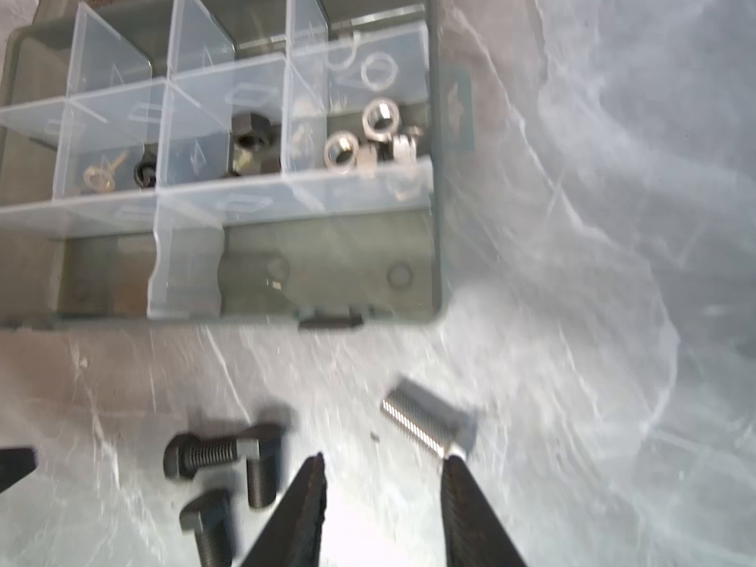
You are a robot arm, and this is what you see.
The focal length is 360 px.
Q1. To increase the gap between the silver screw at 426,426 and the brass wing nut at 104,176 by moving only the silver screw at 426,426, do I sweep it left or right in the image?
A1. Right.

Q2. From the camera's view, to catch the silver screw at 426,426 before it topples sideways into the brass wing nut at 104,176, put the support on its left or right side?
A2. Left.

